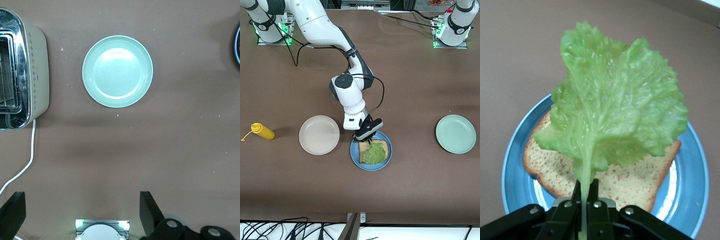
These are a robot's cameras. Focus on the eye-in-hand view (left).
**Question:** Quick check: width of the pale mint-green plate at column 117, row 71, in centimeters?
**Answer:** 19.9

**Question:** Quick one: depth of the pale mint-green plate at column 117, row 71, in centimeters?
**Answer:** 56.1

